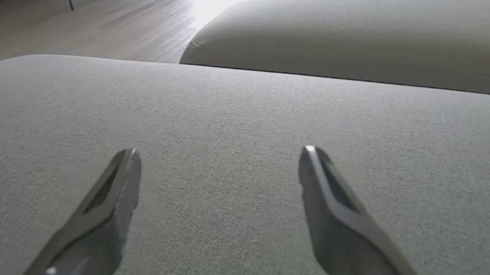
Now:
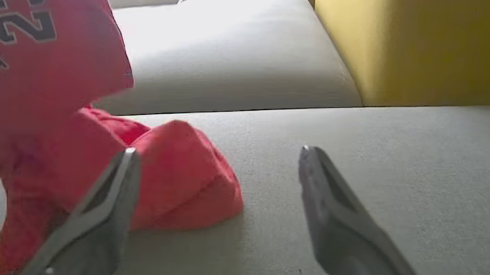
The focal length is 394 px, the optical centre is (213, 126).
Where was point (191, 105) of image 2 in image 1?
[331, 67]
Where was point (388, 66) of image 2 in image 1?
out of view
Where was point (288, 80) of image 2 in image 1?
[474, 52]
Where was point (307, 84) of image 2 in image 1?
out of view
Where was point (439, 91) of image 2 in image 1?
out of view
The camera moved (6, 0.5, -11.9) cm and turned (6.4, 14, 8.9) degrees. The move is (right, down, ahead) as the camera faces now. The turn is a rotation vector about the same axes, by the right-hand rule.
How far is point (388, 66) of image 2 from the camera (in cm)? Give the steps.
Same point in image 1: out of view, so can't triangulate
Estimated depth ≈ 64.0 cm
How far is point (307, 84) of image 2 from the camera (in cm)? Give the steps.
Same point in image 1: out of view, so can't triangulate
Estimated depth ≈ 70.6 cm
